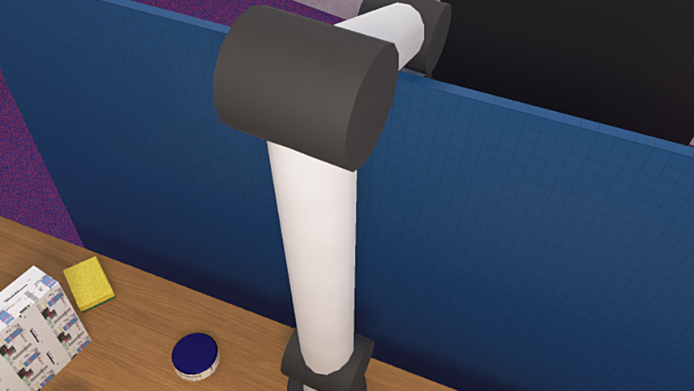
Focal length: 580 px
Operator: In terms of distance to the camera, which is greater: the spot at [216, 49] or the spot at [66, 282]?
Robot: the spot at [66, 282]
Operator: Next, the distance between the spot at [66, 282] and the can at [195, 357].
Robot: 35.5 centimeters
Operator: Could you check if the sponge at [88, 284] is closer to the camera than 60 centimeters?
Robot: no
Operator: In the actual world, the sponge at [88, 284] is how far from the spot at [28, 357]?
Robot: 21.2 centimeters
